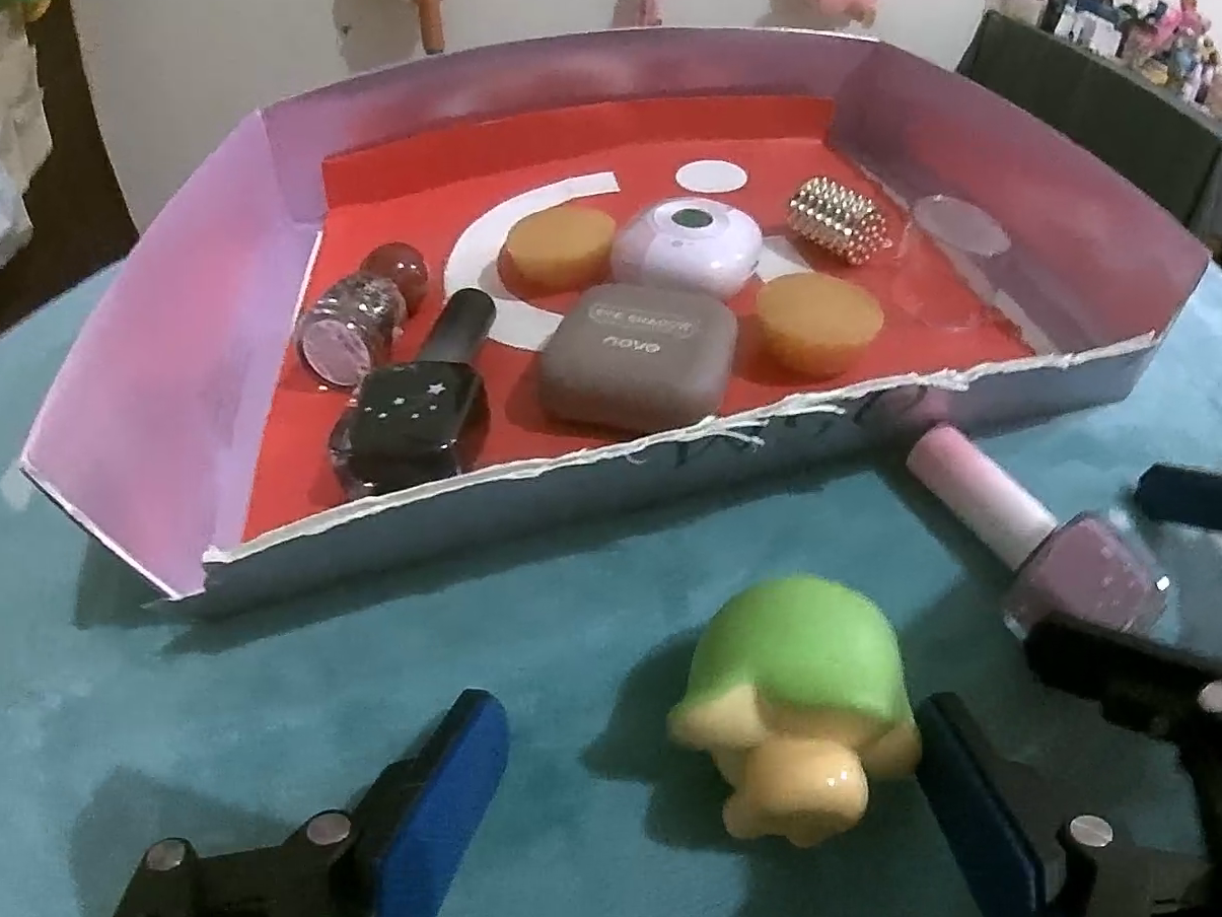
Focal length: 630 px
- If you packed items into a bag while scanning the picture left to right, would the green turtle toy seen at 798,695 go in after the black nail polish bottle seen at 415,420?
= yes
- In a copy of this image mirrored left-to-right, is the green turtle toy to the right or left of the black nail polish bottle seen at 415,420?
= left
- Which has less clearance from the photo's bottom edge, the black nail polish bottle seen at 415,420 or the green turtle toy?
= the green turtle toy
